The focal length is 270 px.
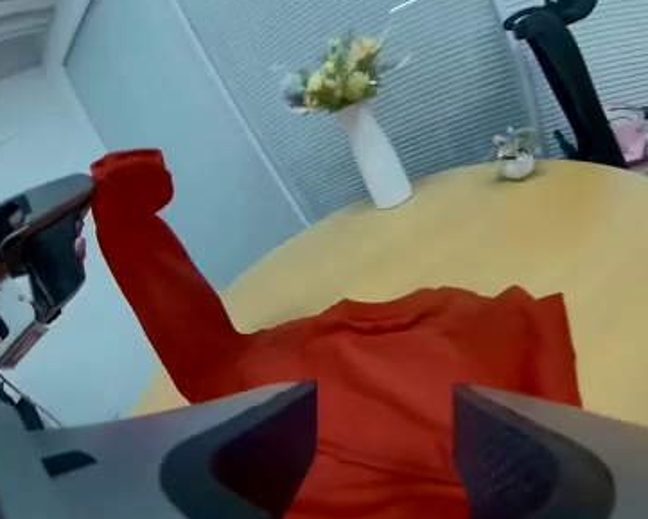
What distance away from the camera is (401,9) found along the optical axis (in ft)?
2.225

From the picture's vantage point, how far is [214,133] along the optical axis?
1.226 m

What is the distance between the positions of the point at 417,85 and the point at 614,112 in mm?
654

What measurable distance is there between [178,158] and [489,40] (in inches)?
60.02

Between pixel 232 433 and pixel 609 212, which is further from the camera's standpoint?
pixel 609 212

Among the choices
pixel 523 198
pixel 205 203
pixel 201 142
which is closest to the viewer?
pixel 523 198

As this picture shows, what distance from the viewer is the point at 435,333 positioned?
0.236m

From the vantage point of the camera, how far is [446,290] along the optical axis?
26.9 centimetres

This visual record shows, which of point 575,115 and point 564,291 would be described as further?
point 575,115

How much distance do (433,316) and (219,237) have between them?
1.578 metres

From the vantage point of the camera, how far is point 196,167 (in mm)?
1382

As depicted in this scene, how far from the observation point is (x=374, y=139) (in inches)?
20.69

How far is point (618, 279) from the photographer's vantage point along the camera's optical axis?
0.160 metres

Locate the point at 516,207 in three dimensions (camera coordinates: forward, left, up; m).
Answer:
(0.334, -0.285, 0.079)

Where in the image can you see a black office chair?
(562, 13)

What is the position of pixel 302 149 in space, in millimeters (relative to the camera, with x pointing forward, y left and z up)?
(1139, 105, 472)

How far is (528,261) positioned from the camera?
0.248m

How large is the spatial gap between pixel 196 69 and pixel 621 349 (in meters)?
1.540
